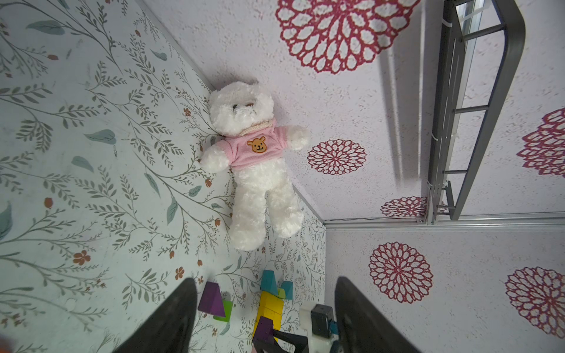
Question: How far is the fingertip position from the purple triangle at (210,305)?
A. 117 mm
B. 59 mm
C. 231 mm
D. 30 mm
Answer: D. 30 mm

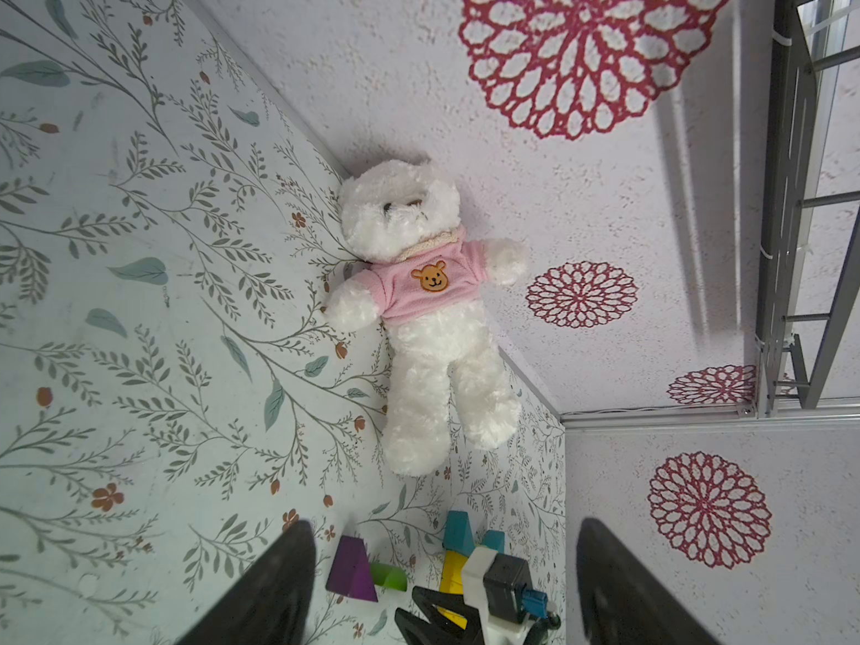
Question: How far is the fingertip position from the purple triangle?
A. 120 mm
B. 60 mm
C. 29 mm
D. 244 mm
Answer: C. 29 mm

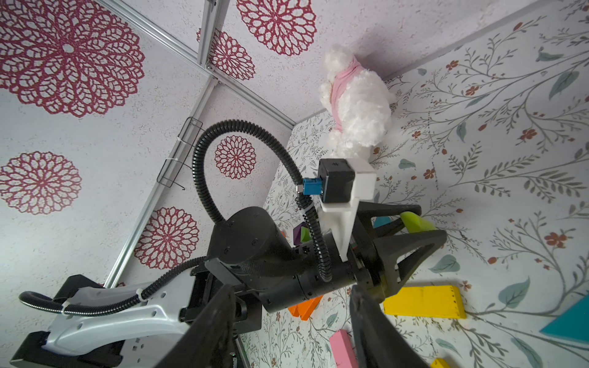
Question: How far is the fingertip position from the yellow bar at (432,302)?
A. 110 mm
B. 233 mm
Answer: B. 233 mm

